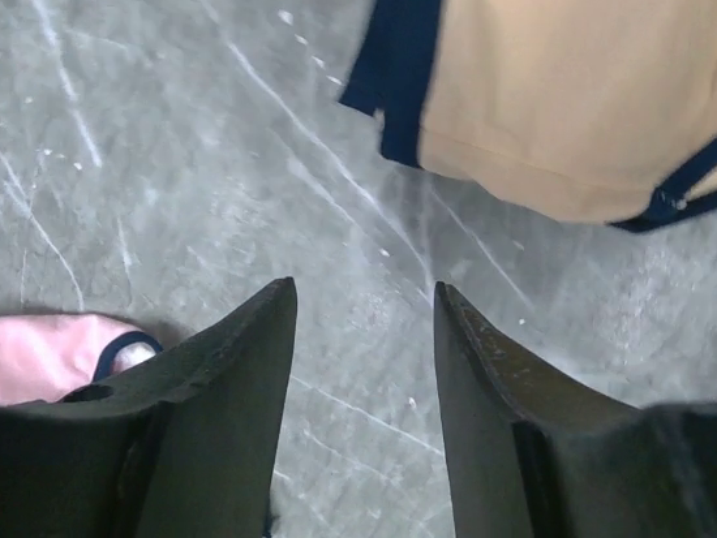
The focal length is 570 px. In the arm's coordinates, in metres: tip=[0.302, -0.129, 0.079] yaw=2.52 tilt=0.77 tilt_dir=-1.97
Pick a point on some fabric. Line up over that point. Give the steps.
Fabric: at (625, 65)
Going straight down, the gripper lands at: (408, 250)
Offset right in the image ≈ 0.072 m
Offset up in the image ≈ 0.066 m
Image right, in the arm's axes = (cos(yaw), sin(yaw)) = (cos(2.52), sin(2.52)) = (-0.813, 0.582)
Image up, in the arm's axes = (-sin(yaw), cos(yaw)) = (-0.582, -0.813)
Move = offset right × image right + offset up × image up = 0.072 × (-0.813, 0.582) + 0.066 × (-0.582, -0.813) = (-0.097, -0.012) m
Target = tip + move = (0.302, -0.129) + (-0.097, -0.012) = (0.205, -0.141) m
Length of the move = √((-0.097)² + (-0.012)²) = 0.098 m
Lined up to begin with (within 0.02 m)? 0.098 ≥ 0.02, so no
